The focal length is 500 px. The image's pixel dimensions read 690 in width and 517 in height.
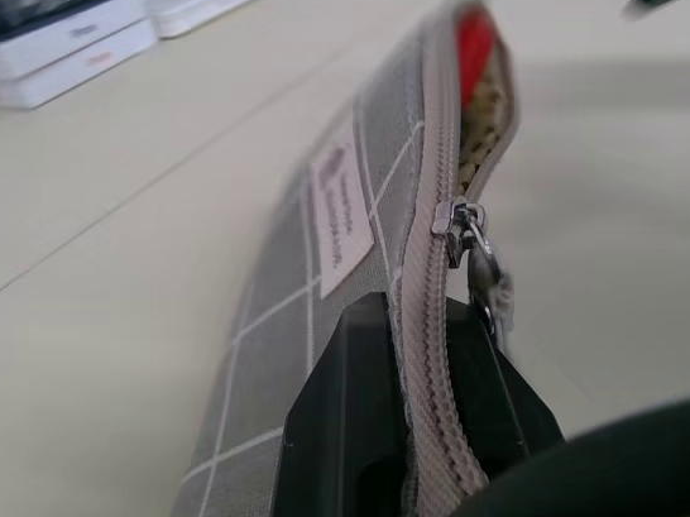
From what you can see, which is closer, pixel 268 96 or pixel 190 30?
pixel 268 96

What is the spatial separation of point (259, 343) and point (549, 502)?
106 mm

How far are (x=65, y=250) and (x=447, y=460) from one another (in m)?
0.26

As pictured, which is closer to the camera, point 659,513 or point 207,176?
point 659,513

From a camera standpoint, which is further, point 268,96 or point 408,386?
point 268,96

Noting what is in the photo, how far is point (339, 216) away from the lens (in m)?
0.14

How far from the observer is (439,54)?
0.393ft

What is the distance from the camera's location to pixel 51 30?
1.441 feet

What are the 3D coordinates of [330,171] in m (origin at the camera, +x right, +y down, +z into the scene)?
(-0.004, -0.027, 0.158)

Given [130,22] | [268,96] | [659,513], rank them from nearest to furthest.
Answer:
[659,513]
[268,96]
[130,22]

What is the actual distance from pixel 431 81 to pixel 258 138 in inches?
9.26

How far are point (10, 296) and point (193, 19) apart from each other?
0.42 m

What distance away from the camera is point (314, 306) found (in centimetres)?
12.9

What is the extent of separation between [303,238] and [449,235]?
0.261 feet

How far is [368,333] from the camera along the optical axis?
2.92 inches

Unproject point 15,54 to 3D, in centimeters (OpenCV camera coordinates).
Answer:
(-27.5, -17.0, 41.8)

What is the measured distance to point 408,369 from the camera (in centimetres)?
6.5

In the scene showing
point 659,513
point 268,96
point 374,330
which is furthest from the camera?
point 268,96

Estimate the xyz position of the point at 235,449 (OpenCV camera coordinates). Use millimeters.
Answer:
(-27, 47, 122)

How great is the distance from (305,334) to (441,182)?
0.182ft

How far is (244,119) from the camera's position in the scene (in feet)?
1.18

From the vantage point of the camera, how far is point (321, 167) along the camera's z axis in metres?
0.17

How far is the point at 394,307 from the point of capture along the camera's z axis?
7.4cm
